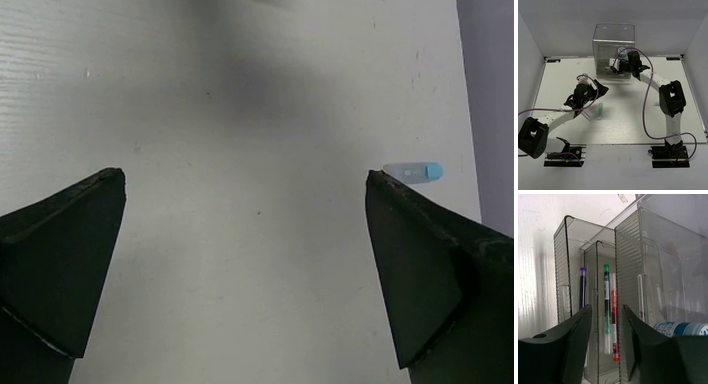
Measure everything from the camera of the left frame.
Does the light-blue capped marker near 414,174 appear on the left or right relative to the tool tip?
Right.
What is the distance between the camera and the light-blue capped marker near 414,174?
50.4 cm.
